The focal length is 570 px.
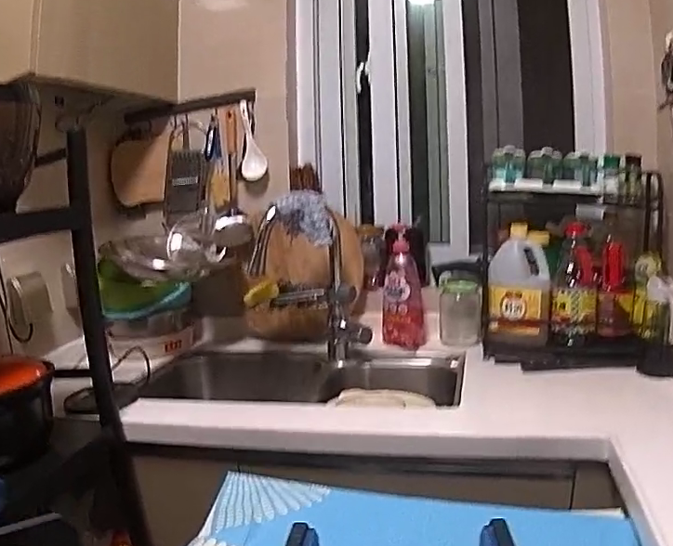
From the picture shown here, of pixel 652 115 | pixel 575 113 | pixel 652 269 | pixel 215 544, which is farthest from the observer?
pixel 575 113

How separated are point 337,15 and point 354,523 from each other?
52.28 inches

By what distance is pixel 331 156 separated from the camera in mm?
1533

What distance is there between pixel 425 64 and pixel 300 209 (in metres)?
0.571

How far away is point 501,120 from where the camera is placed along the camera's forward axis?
4.541ft

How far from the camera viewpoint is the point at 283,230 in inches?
46.83

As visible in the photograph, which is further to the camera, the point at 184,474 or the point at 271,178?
the point at 271,178

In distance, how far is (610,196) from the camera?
1146 mm

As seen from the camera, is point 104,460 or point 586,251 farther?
point 586,251

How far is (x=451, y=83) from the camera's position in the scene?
1403 mm

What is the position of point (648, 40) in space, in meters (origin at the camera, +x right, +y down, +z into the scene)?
(0.724, -0.616, 1.174)

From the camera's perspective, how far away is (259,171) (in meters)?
1.428

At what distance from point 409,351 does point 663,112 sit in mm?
813

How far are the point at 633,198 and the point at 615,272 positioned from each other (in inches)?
7.03

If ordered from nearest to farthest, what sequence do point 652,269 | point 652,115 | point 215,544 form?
point 215,544 → point 652,269 → point 652,115

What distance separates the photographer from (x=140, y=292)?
130.0 cm

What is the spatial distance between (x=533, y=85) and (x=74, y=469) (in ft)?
4.316

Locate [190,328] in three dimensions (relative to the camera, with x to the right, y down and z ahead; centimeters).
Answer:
(-37.6, 13.1, 143.5)

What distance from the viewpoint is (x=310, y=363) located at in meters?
1.314

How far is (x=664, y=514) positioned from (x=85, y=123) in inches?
59.68

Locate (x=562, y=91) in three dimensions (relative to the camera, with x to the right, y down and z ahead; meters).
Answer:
(0.550, -0.486, 1.327)

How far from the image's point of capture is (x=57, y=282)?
4.241 feet

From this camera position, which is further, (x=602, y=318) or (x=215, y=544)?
(x=602, y=318)
